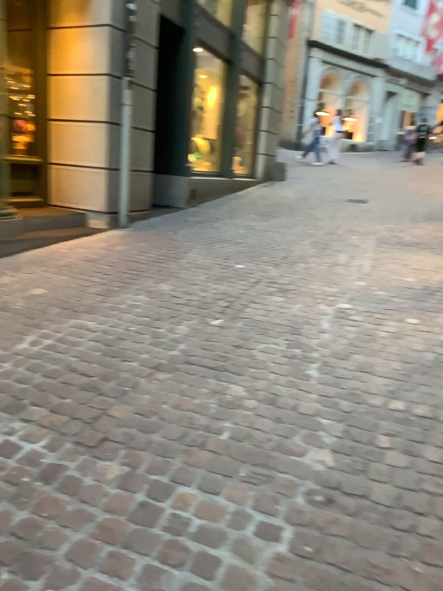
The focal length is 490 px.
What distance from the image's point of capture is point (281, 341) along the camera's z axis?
286 centimetres

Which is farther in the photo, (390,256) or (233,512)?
(390,256)

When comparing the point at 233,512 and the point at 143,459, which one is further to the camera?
the point at 143,459

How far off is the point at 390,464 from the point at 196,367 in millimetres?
1058

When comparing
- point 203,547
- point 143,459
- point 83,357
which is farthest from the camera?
point 83,357

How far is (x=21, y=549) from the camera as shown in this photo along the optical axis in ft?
4.61

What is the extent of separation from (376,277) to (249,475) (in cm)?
284

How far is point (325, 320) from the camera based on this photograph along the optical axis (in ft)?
10.5

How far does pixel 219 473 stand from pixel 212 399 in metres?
0.50

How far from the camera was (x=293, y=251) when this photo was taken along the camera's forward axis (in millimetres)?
4879

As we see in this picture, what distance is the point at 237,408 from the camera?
2150mm

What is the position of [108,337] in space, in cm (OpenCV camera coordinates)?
(-65, 28, 280)

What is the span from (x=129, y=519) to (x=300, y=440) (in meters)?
0.74

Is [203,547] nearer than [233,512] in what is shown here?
Yes

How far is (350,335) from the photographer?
118 inches

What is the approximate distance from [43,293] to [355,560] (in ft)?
8.86

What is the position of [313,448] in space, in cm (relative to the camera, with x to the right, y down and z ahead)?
(37, 62, 190)

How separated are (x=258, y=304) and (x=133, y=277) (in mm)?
1077

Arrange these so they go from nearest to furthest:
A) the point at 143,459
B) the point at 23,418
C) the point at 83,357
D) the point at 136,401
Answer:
the point at 143,459 < the point at 23,418 < the point at 136,401 < the point at 83,357

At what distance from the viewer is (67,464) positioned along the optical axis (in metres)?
1.76

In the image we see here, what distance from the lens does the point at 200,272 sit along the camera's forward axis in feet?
13.4

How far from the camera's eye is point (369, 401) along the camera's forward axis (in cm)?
225

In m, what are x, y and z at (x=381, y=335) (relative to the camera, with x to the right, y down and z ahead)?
(0.99, 0.28, 3.00)
